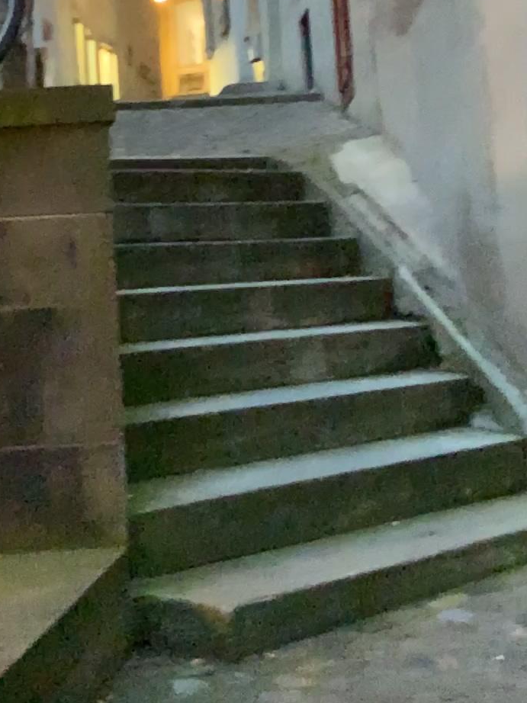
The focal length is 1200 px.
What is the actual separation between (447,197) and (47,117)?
224 cm

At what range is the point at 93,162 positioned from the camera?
310 cm

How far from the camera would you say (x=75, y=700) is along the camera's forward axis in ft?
8.75

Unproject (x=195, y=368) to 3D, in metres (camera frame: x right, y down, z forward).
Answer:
(-0.23, 0.06, 4.11)

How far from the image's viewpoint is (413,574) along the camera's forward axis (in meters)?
3.35

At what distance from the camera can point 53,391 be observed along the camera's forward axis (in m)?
3.12

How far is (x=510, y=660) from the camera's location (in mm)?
2880

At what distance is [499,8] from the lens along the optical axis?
4.38 m

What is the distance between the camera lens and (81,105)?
308 centimetres

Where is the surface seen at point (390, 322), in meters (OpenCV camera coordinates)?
(0.49, -0.11, 4.70)

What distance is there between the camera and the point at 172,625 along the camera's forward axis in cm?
304

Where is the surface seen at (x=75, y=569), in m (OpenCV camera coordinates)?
(-0.43, 0.49, 2.81)

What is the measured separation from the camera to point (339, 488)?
3736 mm

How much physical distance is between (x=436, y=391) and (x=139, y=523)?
53.9 inches
